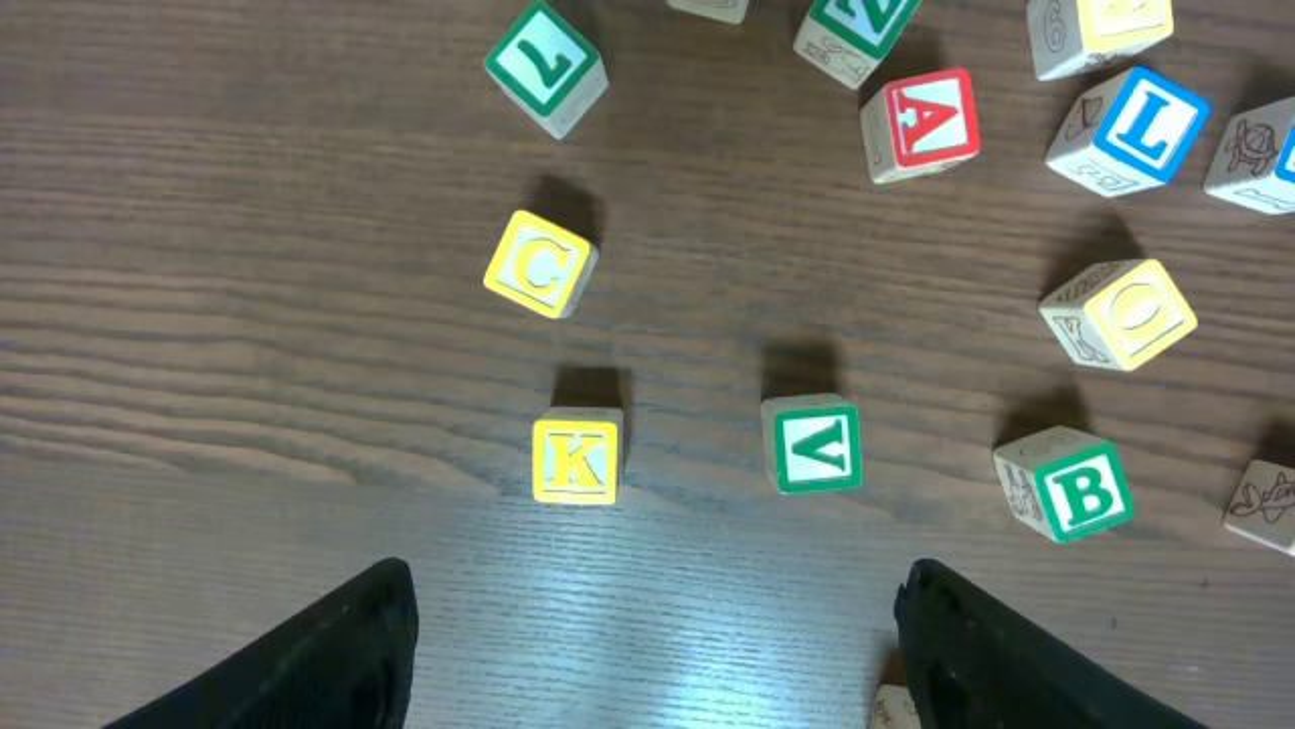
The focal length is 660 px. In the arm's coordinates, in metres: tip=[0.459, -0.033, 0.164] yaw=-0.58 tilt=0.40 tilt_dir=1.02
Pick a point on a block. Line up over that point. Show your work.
Block: at (1136, 122)
Where the gripper would land: (654, 424)
Gap right in the image ≈ 0.161 m
Gap up in the image ≈ 0.110 m
Image right, in the arm's axes = (cos(yaw), sin(yaw)) = (cos(-0.58), sin(-0.58)) = (0.836, -0.548)
Image up, in the arm's axes = (-sin(yaw), cos(yaw)) = (0.548, 0.836)
Move = gap right · image right + gap up · image up = 0.161 · (0.836, -0.548) + 0.110 · (0.548, 0.836) = (0.195, 0.004) m
Goal = tip + move = (0.459, -0.033) + (0.195, 0.004) = (0.654, -0.029) m
Length of the move = √(0.195² + 0.004²) = 0.195 m
Lined up before the move (within 0.02 m)? 0.195 ≥ 0.02, so no
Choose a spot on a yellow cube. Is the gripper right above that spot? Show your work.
Yellow cube: at (541, 266)
Where the gripper would land: (654, 424)
Gap right in the image ≈ -0.040 m
Gap up in the image ≈ 0.060 m
Image right, in the arm's axes = (cos(yaw), sin(yaw)) = (cos(-0.58), sin(-0.58)) = (0.836, -0.548)
Image up, in the arm's axes = (-sin(yaw), cos(yaw)) = (0.548, 0.836)
Move = gap right · image right + gap up · image up = -0.040 · (0.836, -0.548) + 0.060 · (0.548, 0.836) = (-0.001, 0.072) m
Goal = tip + move = (0.459, -0.033) + (-0.001, 0.072) = (0.458, 0.039) m
Length of the move = √((-0.001)² + 0.072²) = 0.072 m
Lined up (within 0.02 m)? 0.072 ≥ 0.02, so no
